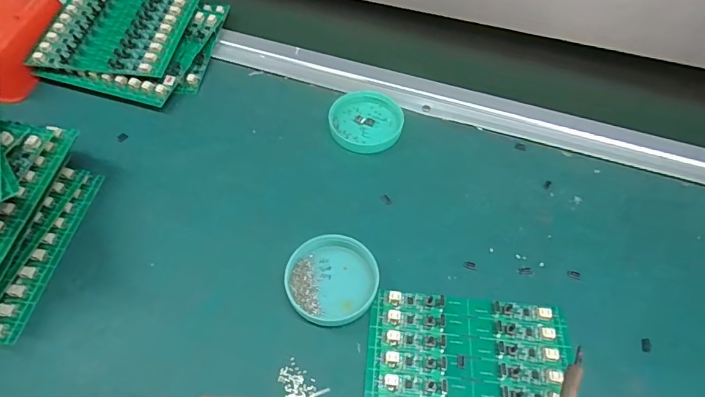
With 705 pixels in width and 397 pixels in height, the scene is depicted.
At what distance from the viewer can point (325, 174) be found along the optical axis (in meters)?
0.379

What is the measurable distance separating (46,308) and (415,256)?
26.5 cm

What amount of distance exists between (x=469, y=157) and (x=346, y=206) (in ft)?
0.397

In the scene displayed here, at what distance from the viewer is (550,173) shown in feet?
1.262

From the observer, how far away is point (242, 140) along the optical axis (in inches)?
15.66

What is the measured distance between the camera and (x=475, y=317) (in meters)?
0.308

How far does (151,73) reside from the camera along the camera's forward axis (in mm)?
415

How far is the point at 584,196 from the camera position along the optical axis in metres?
0.372

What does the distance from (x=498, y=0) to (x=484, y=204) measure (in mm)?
273

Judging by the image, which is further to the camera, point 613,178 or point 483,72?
point 483,72

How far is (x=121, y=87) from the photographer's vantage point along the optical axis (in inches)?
16.45

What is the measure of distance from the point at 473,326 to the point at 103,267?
0.269 m

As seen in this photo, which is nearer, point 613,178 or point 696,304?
point 696,304

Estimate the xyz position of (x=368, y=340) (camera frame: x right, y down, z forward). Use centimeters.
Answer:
(1.1, 9.6, 29.7)

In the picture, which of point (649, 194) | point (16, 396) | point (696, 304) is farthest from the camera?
point (649, 194)

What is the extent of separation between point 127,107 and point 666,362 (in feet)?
1.572

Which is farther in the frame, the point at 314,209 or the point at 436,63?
the point at 436,63

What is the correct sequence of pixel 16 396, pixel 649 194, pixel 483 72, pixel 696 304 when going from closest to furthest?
1. pixel 16 396
2. pixel 696 304
3. pixel 649 194
4. pixel 483 72

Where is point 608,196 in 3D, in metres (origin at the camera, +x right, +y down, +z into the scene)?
(0.217, -0.001, 0.374)

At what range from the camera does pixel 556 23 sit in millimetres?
504

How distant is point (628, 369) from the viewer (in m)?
0.293

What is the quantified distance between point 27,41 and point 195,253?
29.0cm

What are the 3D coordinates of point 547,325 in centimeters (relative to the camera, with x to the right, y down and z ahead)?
(13.5, 8.8, 30.6)
